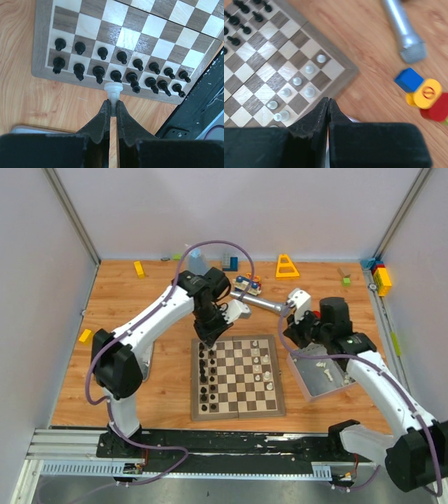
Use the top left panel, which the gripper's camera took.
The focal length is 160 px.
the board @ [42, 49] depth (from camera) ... 23.3 cm
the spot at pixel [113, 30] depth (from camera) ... 23.0 cm
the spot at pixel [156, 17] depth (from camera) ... 22.7 cm
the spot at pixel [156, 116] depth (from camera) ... 37.7 cm
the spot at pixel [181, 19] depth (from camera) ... 23.3 cm
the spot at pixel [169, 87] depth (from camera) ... 30.0 cm
